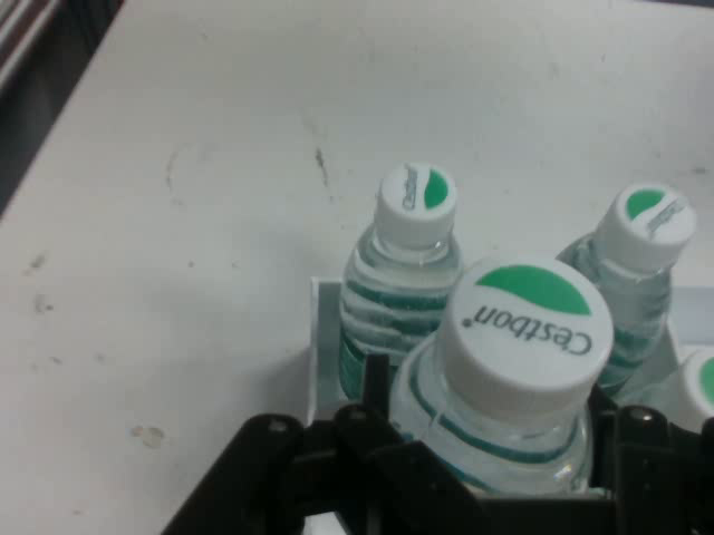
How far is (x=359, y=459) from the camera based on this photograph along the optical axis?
0.385ft

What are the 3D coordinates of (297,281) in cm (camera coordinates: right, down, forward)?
(-4.3, 1.0, 48.1)

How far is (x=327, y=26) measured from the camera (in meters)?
0.66

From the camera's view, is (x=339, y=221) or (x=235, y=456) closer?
(x=235, y=456)

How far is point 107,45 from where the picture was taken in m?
0.63

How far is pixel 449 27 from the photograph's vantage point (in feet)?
2.20

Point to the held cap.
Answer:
(526, 334)

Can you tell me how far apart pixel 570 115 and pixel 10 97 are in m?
0.58

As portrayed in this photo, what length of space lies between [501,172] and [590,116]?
0.11 metres

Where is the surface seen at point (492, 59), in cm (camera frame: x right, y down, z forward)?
(12.8, -19.7, 64.2)

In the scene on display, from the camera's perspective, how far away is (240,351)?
446 millimetres

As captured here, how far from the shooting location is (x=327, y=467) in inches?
5.10

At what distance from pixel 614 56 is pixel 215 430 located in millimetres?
509

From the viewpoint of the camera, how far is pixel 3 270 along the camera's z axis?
476 mm

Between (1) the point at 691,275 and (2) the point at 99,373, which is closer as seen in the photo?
(2) the point at 99,373

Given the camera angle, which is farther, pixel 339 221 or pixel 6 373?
pixel 339 221

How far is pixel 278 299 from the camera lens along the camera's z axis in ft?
1.55

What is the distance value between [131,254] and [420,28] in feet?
1.20
